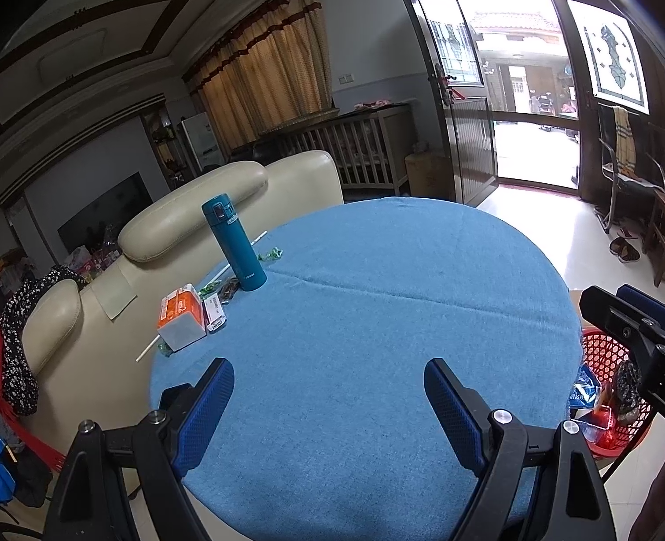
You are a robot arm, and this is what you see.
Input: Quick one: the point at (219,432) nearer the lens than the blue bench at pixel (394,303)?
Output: Yes.
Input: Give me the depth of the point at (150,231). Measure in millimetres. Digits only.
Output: 557
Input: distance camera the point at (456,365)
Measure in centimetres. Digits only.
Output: 29.3
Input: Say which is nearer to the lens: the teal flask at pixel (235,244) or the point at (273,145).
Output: teal flask at pixel (235,244)
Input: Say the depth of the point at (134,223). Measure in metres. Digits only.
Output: 0.564
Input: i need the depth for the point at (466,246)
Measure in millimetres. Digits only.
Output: 488
